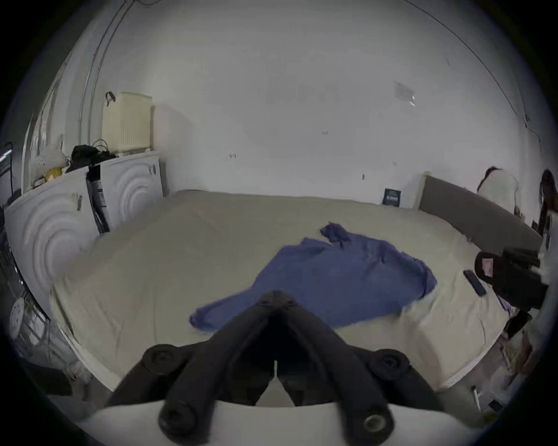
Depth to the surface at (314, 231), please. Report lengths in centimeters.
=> Approximately 63.7 cm
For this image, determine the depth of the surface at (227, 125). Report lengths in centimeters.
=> Approximately 100.1 cm
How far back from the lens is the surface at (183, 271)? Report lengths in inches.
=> Approximately 15.1 in
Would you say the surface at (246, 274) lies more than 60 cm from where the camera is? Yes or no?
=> No
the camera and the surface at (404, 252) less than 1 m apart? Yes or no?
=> Yes
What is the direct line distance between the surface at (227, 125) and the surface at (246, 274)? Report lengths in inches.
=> Approximately 42.0 in
